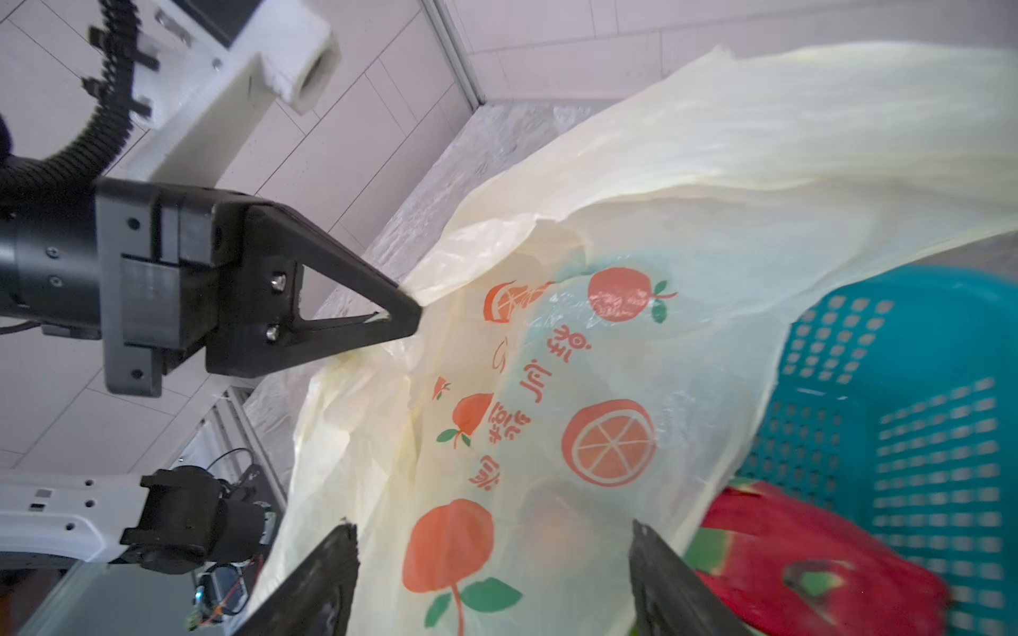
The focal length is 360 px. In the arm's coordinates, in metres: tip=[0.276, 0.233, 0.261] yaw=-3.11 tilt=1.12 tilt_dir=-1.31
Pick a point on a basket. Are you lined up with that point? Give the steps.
Basket: pixel (885, 435)
Spot straight below the gripper: (631, 574)
Offset right in the image ≈ 0.183 m
Offset up in the image ≈ 0.072 m
Image right, in the arm's axes = (cos(yaw), sin(yaw)) = (cos(-3.11), sin(-3.11)) = (-1.000, -0.032)
Image up, in the arm's axes = (-sin(yaw), cos(yaw)) = (0.032, -1.000)
Move = offset right · image right + offset up · image up = 0.183 · (-1.000, -0.032) + 0.072 · (0.032, -1.000) = (-0.181, -0.078) m
Goal = tip + move = (0.276, 0.233) + (-0.181, -0.078) = (0.095, 0.155) m
Length of the move = √((-0.181)² + (-0.078)²) = 0.197 m
Lined up (within 0.02 m)? 0.197 ≥ 0.02, so no
